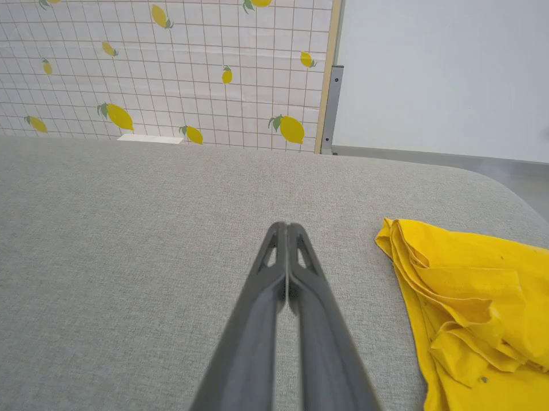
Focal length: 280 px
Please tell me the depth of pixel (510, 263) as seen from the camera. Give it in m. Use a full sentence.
The depth of pixel (510, 263) is 0.226 m.
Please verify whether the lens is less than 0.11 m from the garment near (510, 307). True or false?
False.
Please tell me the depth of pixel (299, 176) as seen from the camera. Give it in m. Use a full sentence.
Along the camera's viewing axis, pixel (299, 176) is 0.388 m out.
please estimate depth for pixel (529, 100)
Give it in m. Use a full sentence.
The scene depth at pixel (529, 100) is 0.946 m.
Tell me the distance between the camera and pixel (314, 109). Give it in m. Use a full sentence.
Looking through the camera, pixel (314, 109) is about 0.880 m away.
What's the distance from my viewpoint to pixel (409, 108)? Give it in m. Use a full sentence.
Pixel (409, 108) has a depth from the camera of 1.009 m.
